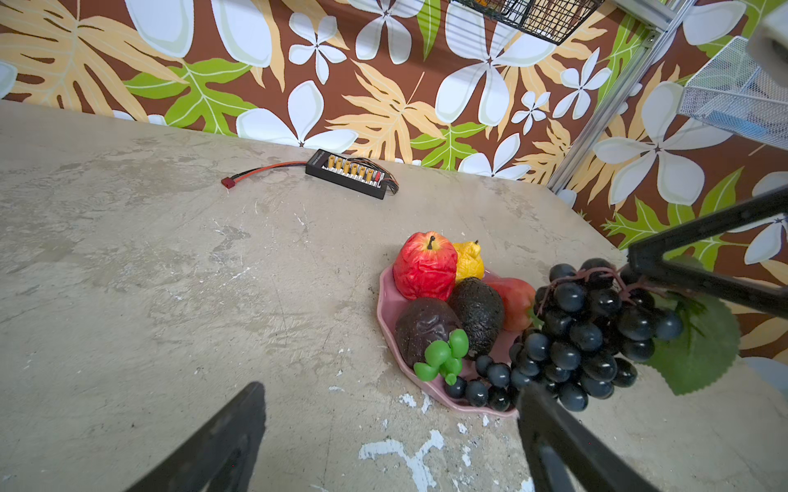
gap fingertips the fruit bowl seen at (392, 303) (m):
0.21
the dark rough avocado seen at (474, 301) along-axis offset from the gripper tips (m):
0.16
the dark rough avocado seen at (474, 301) left or right of hand:
right
